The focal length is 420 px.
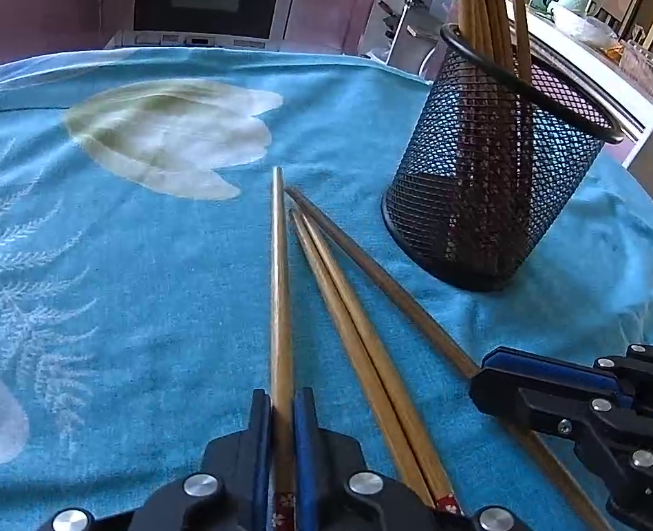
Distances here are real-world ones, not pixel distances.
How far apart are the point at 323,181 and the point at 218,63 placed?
142 millimetres

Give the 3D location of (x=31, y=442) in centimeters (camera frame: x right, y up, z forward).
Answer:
(-8.8, -5.2, 9.6)

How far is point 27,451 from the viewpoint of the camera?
0.094m

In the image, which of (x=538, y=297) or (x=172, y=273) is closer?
(x=172, y=273)

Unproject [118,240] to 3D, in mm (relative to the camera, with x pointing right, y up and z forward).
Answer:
(-84, 11, 157)

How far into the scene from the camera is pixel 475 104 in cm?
14.6

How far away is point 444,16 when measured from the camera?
1.235 metres

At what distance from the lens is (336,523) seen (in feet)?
0.232

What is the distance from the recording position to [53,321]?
0.410 feet

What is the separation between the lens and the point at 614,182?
14.42 inches

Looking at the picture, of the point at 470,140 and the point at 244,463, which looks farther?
the point at 470,140

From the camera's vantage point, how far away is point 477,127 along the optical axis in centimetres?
15.0

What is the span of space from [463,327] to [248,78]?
21.9 centimetres

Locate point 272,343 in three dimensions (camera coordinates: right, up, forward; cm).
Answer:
(-1.8, -2.6, 14.0)

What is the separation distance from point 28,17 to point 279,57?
1147mm

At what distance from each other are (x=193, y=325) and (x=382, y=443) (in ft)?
0.251

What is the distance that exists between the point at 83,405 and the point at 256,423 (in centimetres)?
5.8

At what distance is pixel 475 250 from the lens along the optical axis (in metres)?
0.181

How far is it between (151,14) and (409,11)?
135.9cm

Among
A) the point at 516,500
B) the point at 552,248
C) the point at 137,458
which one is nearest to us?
the point at 137,458

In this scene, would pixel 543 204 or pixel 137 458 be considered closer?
pixel 137 458

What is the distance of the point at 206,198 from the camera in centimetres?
18.6

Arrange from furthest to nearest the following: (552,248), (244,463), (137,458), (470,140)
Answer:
(552,248), (470,140), (137,458), (244,463)
